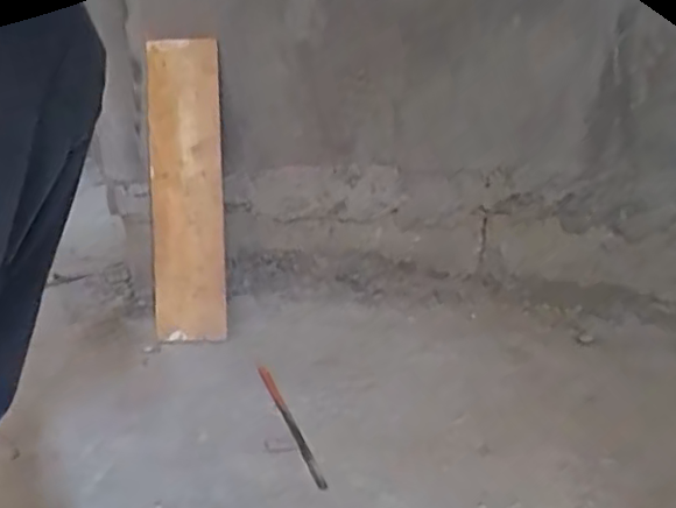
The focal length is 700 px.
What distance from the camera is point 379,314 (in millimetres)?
1323

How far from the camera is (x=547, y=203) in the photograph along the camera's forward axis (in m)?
1.386

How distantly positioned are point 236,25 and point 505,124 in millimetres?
504

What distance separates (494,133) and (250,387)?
614 millimetres

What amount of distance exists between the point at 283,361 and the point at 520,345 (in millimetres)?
414

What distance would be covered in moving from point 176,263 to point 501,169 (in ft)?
1.988

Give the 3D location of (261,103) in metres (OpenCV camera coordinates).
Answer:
(-0.139, -0.275, 1.277)

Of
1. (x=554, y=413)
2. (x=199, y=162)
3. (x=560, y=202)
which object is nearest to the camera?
(x=554, y=413)

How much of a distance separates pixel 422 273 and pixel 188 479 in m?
0.664

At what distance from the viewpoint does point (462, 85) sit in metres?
1.298

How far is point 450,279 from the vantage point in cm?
135.8

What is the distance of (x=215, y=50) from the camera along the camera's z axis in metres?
1.207

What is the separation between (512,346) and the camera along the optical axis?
4.019 feet

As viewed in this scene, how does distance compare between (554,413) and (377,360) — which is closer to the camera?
(554,413)

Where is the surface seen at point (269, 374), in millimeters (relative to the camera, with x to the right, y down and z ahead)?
(-110, 195, 1132)

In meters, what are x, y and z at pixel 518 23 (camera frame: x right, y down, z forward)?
(0.318, -0.407, 1.237)

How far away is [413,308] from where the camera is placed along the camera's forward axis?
139.6 centimetres

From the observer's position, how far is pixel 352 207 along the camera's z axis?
1.315 m

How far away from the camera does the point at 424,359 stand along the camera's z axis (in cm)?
120.5

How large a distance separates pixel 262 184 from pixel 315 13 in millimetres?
322

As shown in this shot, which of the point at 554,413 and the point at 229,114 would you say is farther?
the point at 229,114

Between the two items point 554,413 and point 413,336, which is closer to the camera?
point 554,413

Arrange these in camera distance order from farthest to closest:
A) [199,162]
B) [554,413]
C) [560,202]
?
1. [560,202]
2. [199,162]
3. [554,413]
